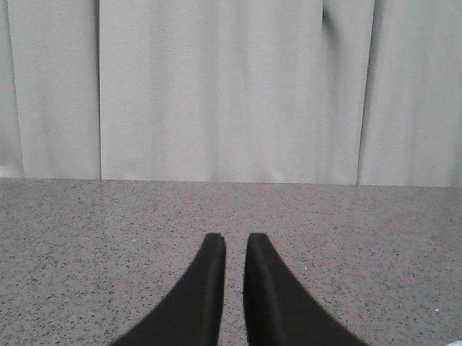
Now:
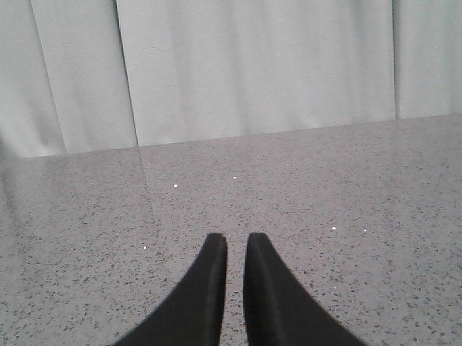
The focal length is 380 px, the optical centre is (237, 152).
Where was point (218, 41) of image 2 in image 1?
[198, 87]
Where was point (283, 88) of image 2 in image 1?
[255, 141]
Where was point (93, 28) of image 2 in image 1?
[71, 56]
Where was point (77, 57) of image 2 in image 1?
[49, 83]
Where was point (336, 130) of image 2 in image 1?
[300, 188]
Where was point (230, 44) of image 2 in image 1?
[209, 92]
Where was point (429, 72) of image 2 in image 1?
[392, 145]
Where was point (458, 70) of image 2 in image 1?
[419, 146]
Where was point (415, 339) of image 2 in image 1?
out of view
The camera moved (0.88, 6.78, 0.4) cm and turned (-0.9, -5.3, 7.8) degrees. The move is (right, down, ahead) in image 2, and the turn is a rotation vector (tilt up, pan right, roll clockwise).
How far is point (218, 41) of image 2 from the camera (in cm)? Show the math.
Match in image 1: (198, 87)
Lens distortion: small
Without the rotation = (198, 87) rotated by (0.9, 5.3, -7.8) degrees = (224, 85)
Parallax in y = 85 − 41 = 44 px
Pixels from centre = 85 − 152 = -67 px
Depth = (focal length × move down − pixels from centre × move ahead) ÷ parallax = (380 × 6.78 − (-67) × 0.4) ÷ 44 = (2576.4 − (-26.8)) ÷ 44 = 2603.2 ÷ 44 = 59.2 cm
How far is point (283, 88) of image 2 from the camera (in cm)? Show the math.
Match in image 1: (255, 141)
Lens distortion: small
Without the rotation = (255, 141) rotated by (0.9, 5.3, -7.8) degrees = (288, 130)
Parallax in y = 130 − 88 = 42 px
Pixels from centre = 130 − 152 = -22 px
Depth = (focal length × move down − pixels from centre × move ahead) ÷ parallax = (380 × 6.78 − (-22) × 0.4) ÷ 42 = (2576.4 − (-8.8)) ÷ 42 = 2585.2 ÷ 42 = 61.6 cm
